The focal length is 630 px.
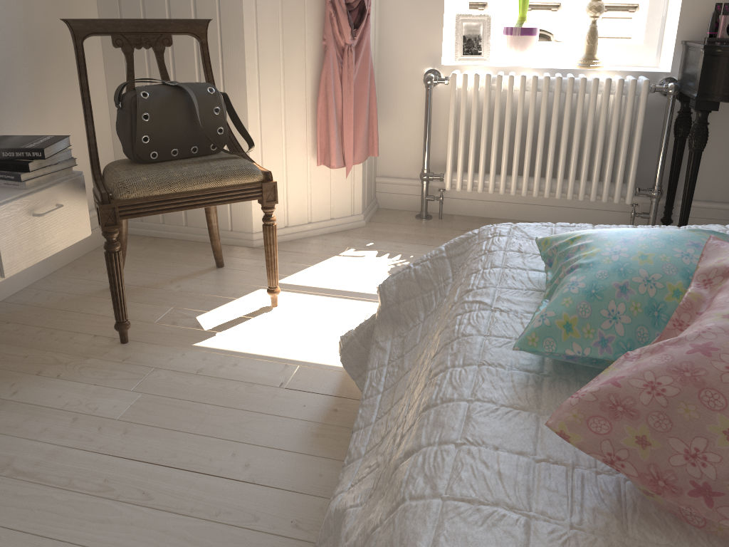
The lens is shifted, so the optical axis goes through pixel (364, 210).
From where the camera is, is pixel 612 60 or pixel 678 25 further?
pixel 612 60

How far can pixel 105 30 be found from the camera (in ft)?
6.62

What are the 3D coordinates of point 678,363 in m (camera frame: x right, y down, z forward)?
(0.29, 0.14, 0.58)

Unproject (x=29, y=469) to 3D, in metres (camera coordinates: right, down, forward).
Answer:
(-0.71, 0.55, 1.33)

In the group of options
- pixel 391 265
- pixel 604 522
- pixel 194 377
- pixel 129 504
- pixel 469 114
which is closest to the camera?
pixel 604 522

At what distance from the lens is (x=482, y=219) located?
2938 mm

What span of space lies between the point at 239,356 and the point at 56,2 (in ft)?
4.70

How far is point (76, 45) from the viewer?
1969mm

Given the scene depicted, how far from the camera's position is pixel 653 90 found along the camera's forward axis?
2.53 metres

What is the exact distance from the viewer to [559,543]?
532 millimetres

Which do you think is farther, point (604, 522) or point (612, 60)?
point (612, 60)

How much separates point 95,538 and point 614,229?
1.06 m

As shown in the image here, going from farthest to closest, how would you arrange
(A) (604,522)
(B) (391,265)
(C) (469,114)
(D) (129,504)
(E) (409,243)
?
(C) (469,114)
(E) (409,243)
(B) (391,265)
(D) (129,504)
(A) (604,522)

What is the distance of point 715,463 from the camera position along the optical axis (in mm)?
530

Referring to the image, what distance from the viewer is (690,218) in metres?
2.74

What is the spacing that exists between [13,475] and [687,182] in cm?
235

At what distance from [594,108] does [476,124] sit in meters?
0.48

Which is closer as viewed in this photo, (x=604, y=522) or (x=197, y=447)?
(x=604, y=522)

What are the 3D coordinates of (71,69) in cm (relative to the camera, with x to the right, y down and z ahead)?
(-108, -52, 232)

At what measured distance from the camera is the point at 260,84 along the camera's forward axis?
2402 millimetres

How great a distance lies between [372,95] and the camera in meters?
2.66

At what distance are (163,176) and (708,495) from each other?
5.12 feet

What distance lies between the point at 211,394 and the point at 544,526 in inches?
46.6
